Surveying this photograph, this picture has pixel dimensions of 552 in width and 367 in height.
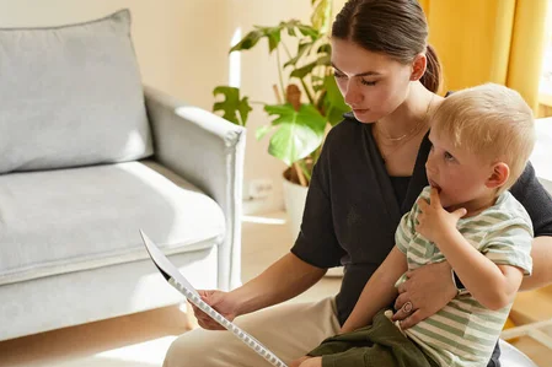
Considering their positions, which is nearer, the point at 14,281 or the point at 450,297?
the point at 450,297

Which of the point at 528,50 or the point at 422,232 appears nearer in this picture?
the point at 422,232

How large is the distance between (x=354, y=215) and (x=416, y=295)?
0.87 ft

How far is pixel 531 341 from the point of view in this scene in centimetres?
272

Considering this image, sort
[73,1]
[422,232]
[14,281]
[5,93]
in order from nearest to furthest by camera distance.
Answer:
[422,232] < [14,281] < [5,93] < [73,1]

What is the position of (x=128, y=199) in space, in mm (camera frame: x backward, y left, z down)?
(-2586, 432, 47)

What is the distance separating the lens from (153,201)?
8.49ft

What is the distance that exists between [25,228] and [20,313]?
24 centimetres

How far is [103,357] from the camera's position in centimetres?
260

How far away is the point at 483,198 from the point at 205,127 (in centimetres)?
145

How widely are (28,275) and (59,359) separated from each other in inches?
13.5

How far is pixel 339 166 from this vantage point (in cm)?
164

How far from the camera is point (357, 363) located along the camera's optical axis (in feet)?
4.50

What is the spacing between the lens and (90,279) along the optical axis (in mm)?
2498

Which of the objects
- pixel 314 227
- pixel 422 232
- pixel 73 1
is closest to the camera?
pixel 422 232

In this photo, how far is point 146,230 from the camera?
2.52 meters

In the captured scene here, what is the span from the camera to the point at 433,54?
1.63 meters

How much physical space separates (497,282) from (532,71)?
4.71ft

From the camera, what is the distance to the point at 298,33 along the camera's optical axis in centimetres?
379

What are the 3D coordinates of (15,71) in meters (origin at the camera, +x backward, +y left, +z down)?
(-2.84, 0.84, -0.36)

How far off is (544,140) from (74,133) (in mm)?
1468

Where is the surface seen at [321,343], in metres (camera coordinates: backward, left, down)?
(-1.57, -0.08, 0.29)
